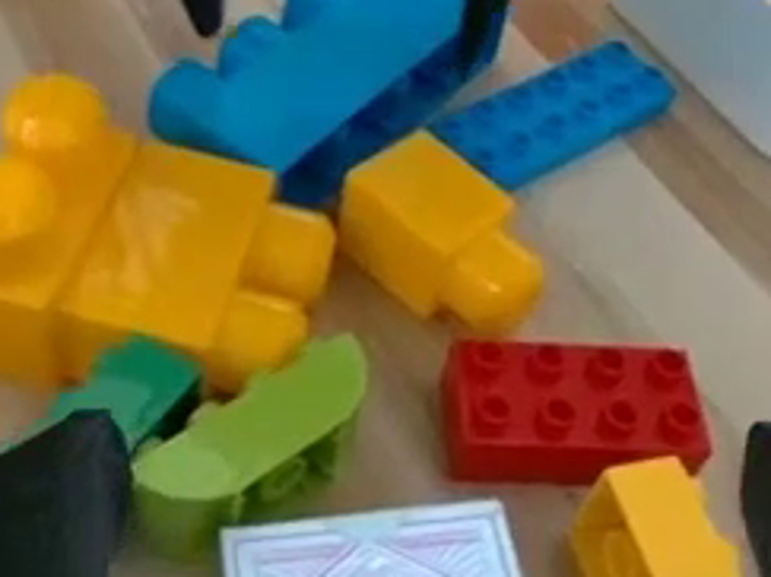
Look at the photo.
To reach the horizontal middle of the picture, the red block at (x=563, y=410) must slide left.
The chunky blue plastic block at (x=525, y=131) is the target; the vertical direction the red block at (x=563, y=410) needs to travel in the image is up.
